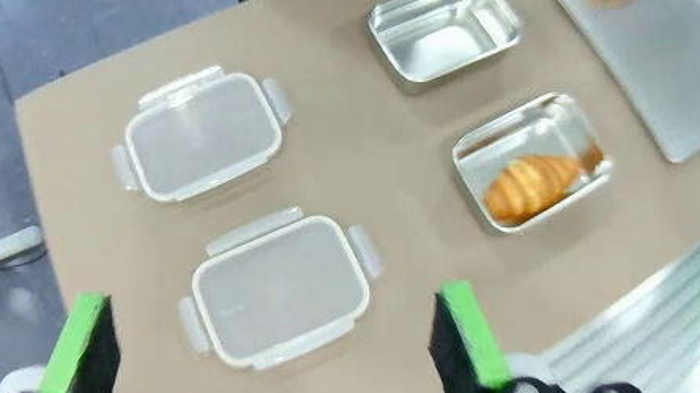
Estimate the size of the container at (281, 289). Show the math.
True span ≈ 23.9 cm
Edge pixels: (185, 329), (372, 246)
Apparent span = sqrt((372 - 185)^2 + (329 - 246)^2) = 205 px
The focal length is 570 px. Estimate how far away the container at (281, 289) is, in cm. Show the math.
Depth = focal length * true span / apparent span = 570 * 23.9 / 205 = 66.5 cm
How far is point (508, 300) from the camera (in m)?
0.618
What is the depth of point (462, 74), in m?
0.737
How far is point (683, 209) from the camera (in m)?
0.637
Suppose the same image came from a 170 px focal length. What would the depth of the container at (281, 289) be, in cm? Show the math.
Depth = focal length * true span / apparent span = 170 * 23.9 / 205 = 19.8 cm
